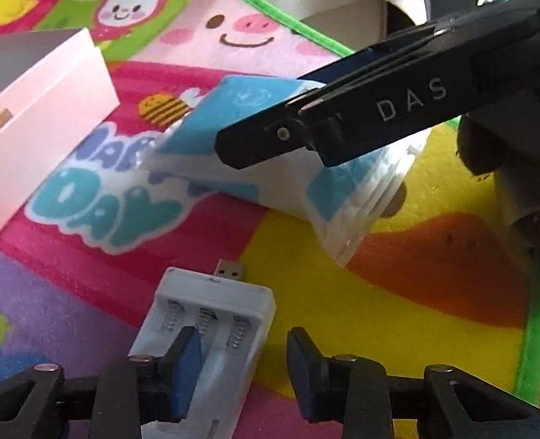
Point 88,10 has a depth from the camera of 42 cm.
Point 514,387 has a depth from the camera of 14 cm.
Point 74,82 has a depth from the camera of 25 cm.
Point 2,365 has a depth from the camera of 17 cm.
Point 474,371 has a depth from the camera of 15 cm.
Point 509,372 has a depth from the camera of 15 cm.
